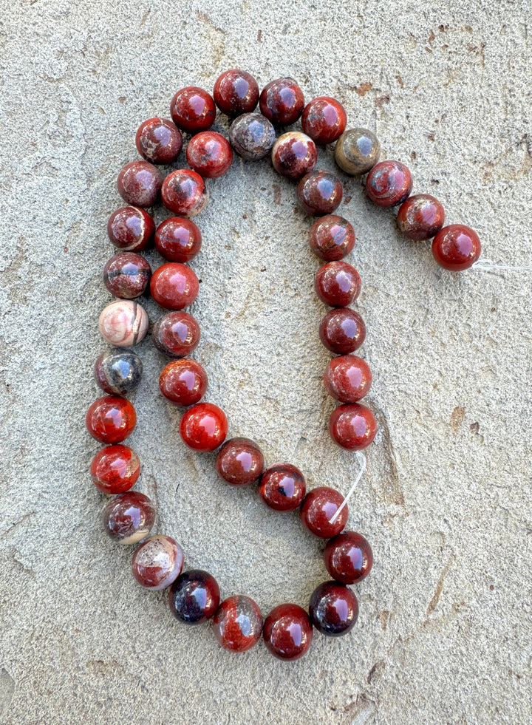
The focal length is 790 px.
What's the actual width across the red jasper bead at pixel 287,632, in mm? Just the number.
10
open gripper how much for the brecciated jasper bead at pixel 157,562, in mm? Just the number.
10
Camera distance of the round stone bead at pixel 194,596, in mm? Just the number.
140
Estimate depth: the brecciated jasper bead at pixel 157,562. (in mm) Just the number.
141
